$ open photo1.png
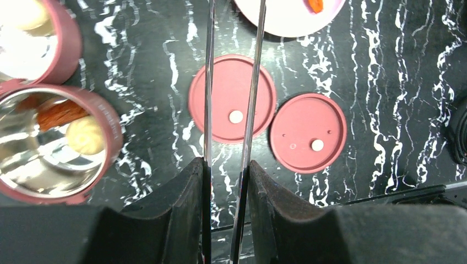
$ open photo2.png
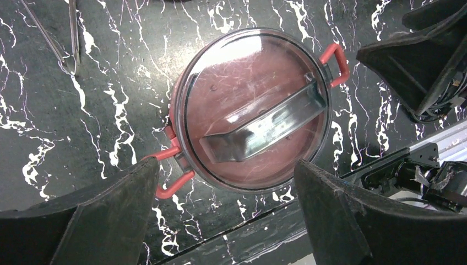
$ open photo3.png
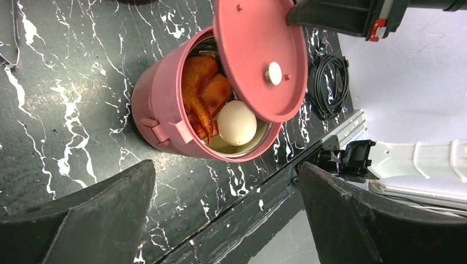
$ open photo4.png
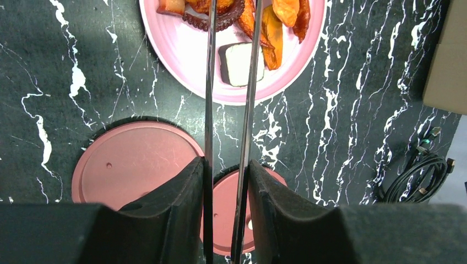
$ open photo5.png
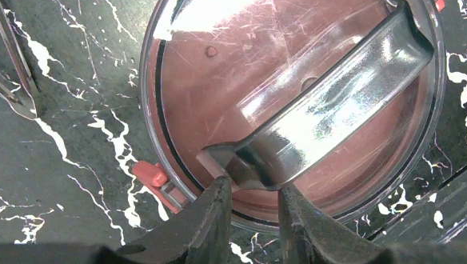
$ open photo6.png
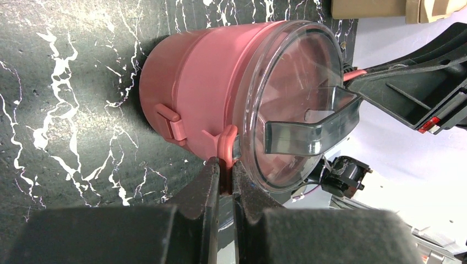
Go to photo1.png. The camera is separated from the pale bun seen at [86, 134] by 334 millimetres.
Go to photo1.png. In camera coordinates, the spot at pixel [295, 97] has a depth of 409 millimetres.
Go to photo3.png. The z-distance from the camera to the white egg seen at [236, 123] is 286 millimetres.
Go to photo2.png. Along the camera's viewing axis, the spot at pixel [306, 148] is 228 millimetres out.
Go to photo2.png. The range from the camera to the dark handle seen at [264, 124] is 170 millimetres.
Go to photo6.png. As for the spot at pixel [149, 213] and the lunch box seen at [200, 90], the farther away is the lunch box seen at [200, 90].
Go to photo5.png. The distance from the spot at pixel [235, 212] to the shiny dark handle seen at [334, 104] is 65 millimetres.
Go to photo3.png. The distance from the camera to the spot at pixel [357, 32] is 228 millimetres.
